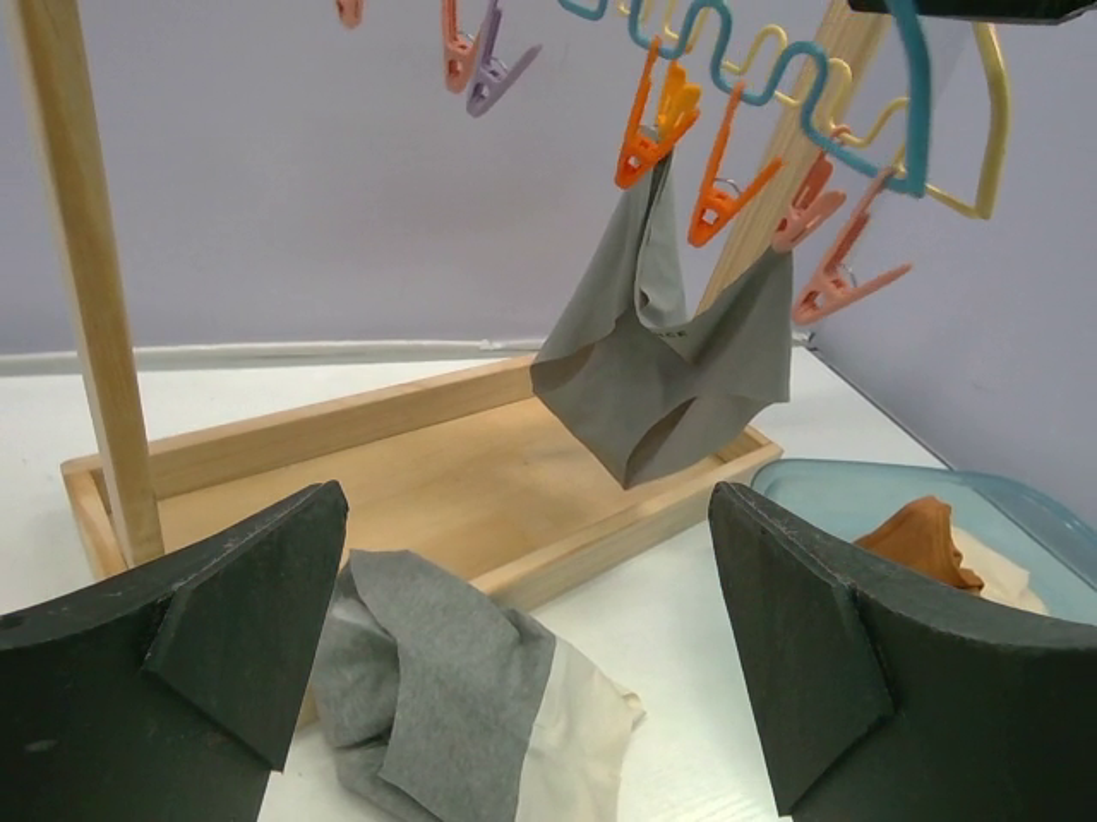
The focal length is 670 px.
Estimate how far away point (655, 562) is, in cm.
57.9
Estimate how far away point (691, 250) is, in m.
0.88
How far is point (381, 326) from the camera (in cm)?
76.4
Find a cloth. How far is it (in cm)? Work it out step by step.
Pixel: (653, 386)
Edge pixels: (588, 269), (757, 413)
Size in pixels = sqrt((757 - 588)^2 + (413 - 269)^2) = 222 px
Actual size: about 16.4 cm
Depth = focal length * actual size / size in pixels = 670 * 16.4 / 222 = 49.5 cm
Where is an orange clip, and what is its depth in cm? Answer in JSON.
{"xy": [679, 112], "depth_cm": 44.1}
